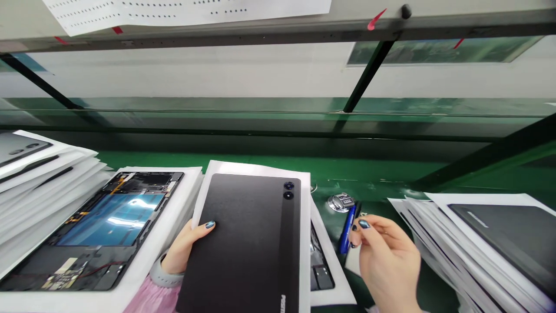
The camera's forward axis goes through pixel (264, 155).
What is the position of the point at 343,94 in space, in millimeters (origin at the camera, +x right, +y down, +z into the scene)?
(1084, -1115, 1850)

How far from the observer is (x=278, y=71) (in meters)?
1.76

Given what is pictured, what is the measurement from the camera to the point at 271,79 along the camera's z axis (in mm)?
1885

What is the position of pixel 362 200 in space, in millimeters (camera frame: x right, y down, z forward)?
(267, 163, 368)

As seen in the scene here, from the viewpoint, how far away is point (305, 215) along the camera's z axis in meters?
0.23

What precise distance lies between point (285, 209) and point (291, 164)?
29.9 cm

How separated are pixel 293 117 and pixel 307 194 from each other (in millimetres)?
762

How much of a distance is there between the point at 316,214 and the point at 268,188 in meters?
0.17

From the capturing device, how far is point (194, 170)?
1.102 feet

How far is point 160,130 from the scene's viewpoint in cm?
73.4

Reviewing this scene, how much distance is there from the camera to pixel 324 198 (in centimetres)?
37.4

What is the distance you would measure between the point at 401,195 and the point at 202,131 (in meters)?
0.84

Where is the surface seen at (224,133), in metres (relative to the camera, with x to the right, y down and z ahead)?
(-0.206, -0.149, 0.682)

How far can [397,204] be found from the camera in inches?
13.17

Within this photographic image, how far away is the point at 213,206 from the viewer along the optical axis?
22.3cm

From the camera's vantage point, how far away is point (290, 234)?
0.19 meters
